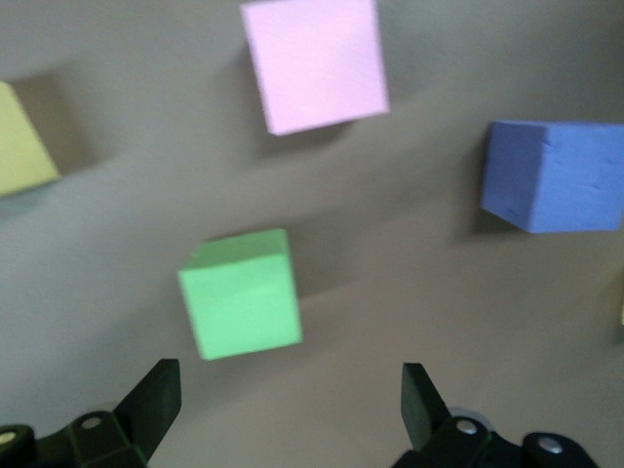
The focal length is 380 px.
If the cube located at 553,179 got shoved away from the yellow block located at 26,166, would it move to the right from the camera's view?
yes
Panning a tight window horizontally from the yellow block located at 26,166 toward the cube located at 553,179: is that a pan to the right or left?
right
